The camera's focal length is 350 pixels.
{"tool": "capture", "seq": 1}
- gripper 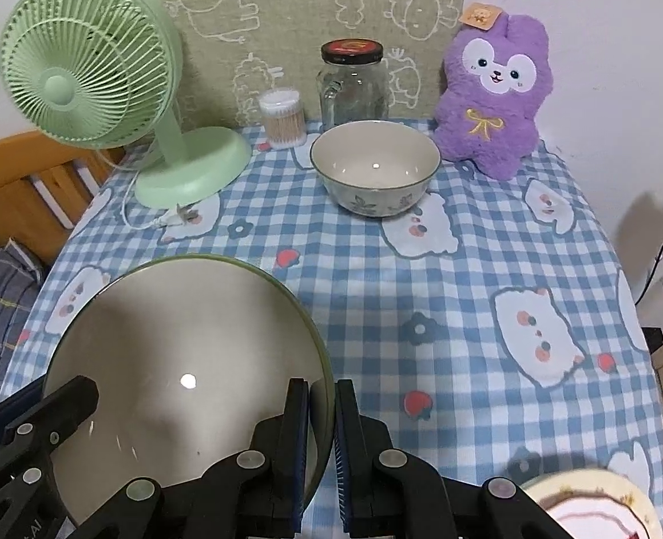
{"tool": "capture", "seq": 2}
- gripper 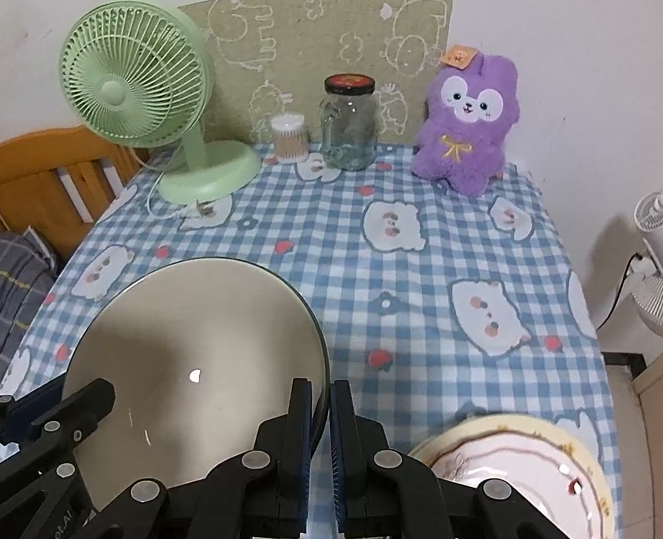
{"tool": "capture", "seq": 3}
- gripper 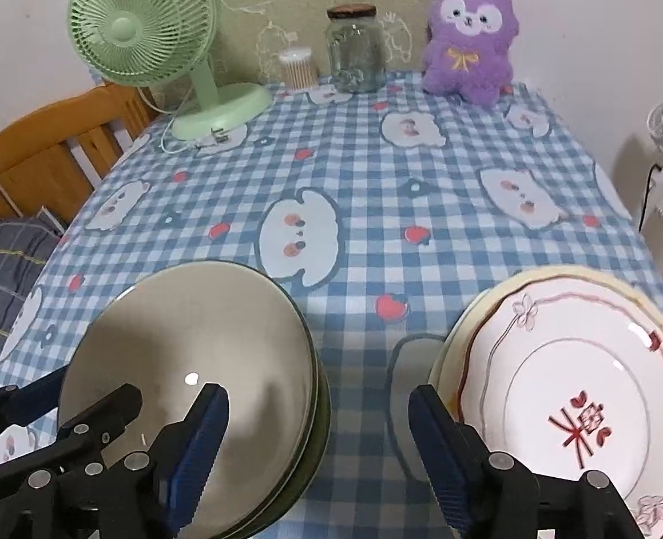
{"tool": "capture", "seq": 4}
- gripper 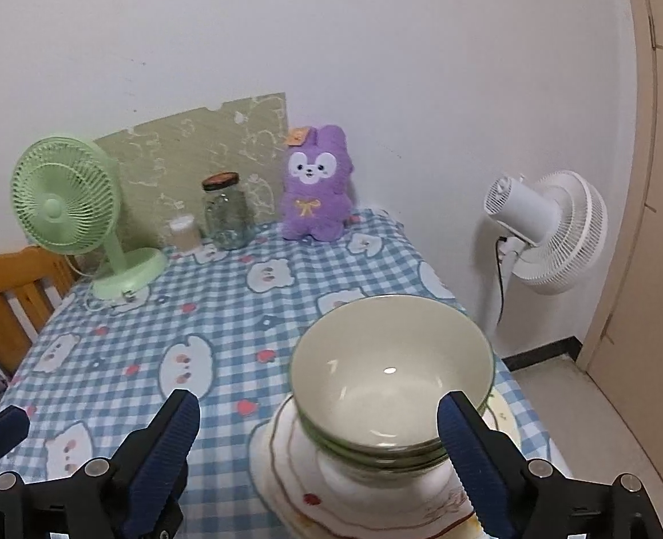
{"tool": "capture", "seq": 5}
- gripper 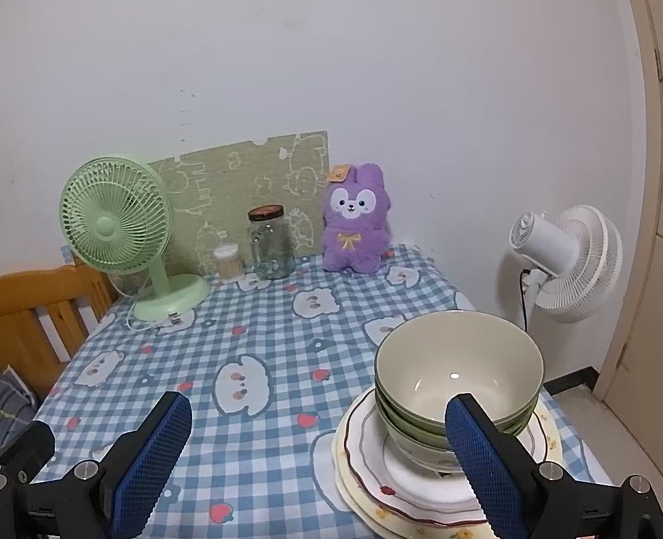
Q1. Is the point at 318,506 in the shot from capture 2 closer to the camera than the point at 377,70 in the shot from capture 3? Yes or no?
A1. yes

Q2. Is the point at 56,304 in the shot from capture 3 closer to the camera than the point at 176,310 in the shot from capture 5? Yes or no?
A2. yes

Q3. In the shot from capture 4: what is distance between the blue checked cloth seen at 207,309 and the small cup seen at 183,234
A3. roughly 226mm

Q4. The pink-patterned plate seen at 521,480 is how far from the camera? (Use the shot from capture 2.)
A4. roughly 204mm

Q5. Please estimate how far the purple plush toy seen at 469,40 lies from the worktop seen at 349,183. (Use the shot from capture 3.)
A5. roughly 301mm

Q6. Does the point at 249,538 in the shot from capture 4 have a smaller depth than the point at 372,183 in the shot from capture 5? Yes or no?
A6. yes

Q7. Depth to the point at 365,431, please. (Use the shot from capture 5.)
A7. roughly 283mm

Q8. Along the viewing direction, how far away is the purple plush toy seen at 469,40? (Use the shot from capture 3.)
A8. roughly 395mm

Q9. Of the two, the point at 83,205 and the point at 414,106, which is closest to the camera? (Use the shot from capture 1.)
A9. the point at 414,106

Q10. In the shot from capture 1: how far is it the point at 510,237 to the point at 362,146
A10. roughly 188mm

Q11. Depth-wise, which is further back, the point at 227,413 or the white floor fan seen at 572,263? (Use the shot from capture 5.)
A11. the white floor fan seen at 572,263

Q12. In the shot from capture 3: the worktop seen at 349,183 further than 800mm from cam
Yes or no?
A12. no

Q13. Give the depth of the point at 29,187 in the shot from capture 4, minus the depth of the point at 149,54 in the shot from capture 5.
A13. -183mm

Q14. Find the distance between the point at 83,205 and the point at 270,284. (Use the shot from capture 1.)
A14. roughly 711mm

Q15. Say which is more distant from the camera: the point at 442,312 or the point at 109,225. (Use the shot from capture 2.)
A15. the point at 109,225

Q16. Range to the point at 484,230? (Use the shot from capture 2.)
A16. roughly 441mm

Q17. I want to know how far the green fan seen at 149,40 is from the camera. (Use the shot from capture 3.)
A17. roughly 320mm

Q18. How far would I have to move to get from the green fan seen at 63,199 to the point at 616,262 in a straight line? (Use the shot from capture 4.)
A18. roughly 1490mm

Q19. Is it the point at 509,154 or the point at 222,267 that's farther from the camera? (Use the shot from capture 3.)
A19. the point at 509,154

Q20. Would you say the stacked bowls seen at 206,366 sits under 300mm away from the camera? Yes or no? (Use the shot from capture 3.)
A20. yes

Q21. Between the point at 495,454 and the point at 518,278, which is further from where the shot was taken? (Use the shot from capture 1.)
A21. the point at 518,278

